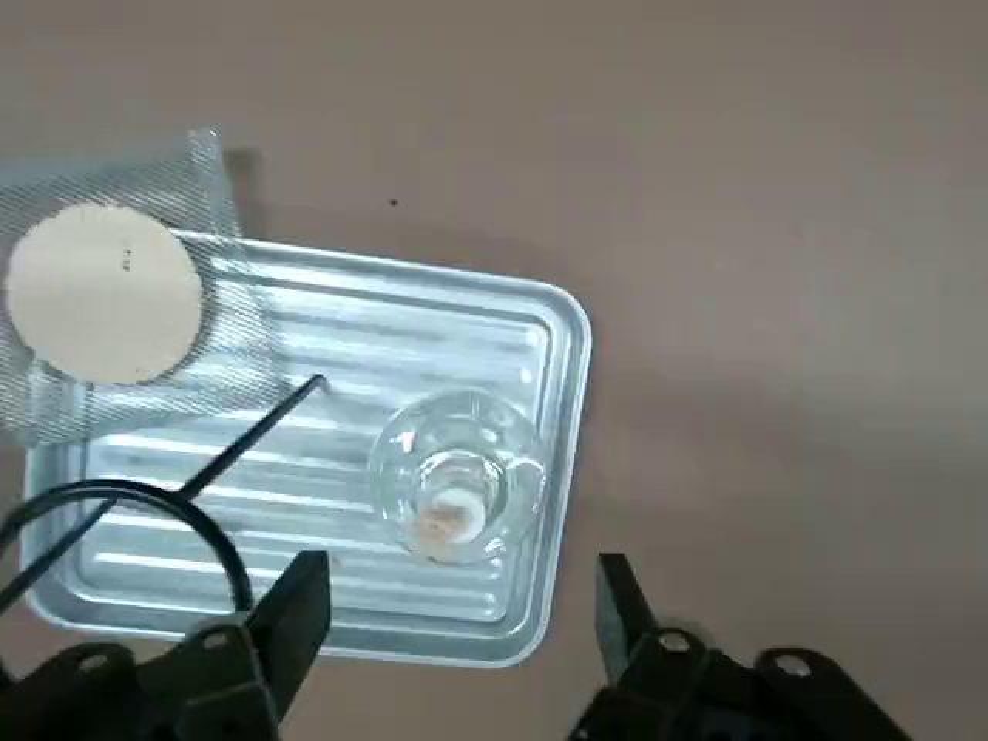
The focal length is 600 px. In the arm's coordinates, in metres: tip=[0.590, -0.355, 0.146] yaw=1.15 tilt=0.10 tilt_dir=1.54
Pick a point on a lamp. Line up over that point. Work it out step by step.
Lamp: pixel (451, 487)
Spot straight below the gripper: (461, 508)
Gap right in the image: about -0.003 m
Gap up in the image: about 0.005 m
Image right, in the arm's axes = (cos(yaw), sin(yaw)) = (cos(1.15), sin(1.15)) = (0.408, 0.913)
Image up, in the arm's axes = (-sin(yaw), cos(yaw)) = (-0.913, 0.408)
Move = gap right * image right + gap up * image up = -0.003 * (0.408, 0.913) + 0.005 * (-0.913, 0.408) = (-0.006, -0.001) m
New position = tip + move = (0.590, -0.355) + (-0.006, -0.001) = (0.584, -0.356) m
Distance to move = sqrt((-0.006)^2 + (-0.001)^2) = 0.006 m
Lined up already (within 0.02 m)? 0.006 < 0.02, so yes
